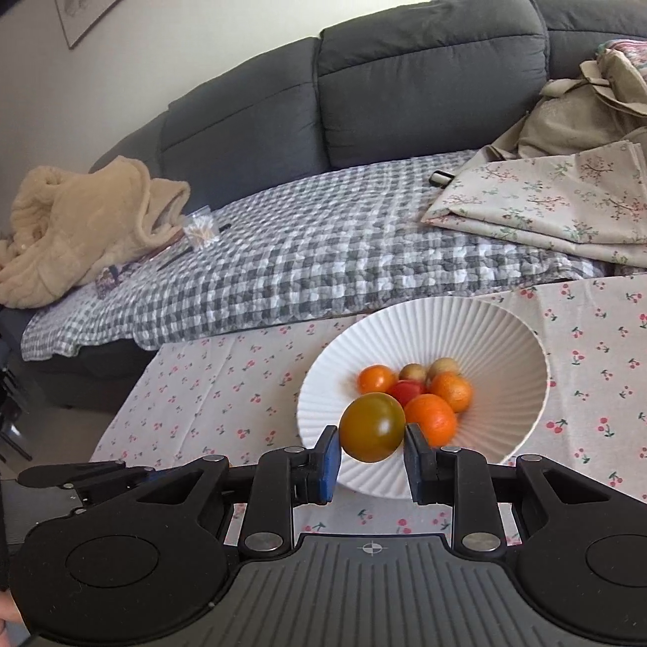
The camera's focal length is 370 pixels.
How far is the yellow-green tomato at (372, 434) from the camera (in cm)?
14.3
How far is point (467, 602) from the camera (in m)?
0.04
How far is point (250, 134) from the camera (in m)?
0.87
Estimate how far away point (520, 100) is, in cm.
63.2
